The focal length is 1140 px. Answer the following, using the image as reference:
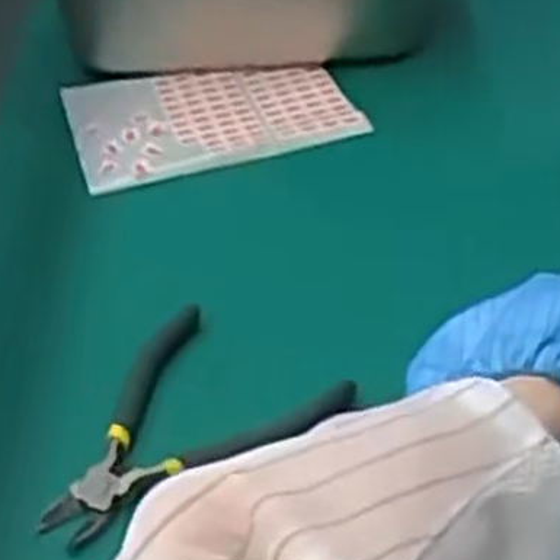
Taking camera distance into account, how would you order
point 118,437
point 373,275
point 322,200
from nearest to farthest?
point 118,437, point 322,200, point 373,275

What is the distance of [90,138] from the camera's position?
638mm

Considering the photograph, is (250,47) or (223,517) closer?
(223,517)

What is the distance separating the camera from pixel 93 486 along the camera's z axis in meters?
0.424

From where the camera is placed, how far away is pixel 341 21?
26.18 inches

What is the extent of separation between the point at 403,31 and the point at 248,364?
0.743ft

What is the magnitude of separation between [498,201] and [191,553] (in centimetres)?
53.4

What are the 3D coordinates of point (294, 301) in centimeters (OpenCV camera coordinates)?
(0.9, 1.4, 70.8)

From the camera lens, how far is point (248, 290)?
2.266ft

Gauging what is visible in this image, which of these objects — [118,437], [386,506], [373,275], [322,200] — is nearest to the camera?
[386,506]

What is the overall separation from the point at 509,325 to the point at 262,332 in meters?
0.431

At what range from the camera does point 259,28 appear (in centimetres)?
66.6

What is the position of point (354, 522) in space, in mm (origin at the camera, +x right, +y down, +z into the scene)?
(15, 48, 222)

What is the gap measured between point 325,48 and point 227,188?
11.9 centimetres

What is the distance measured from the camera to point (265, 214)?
651 millimetres

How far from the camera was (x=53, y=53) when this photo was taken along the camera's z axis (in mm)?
684

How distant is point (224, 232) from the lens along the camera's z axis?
2.139 ft

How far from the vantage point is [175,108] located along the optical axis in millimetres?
664

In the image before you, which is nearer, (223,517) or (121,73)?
(223,517)

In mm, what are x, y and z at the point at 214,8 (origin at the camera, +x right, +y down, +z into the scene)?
(-37, -154, 654)

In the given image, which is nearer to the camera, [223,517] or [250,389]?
[223,517]

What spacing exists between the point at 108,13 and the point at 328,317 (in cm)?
22.9

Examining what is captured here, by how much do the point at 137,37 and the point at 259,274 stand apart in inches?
6.12
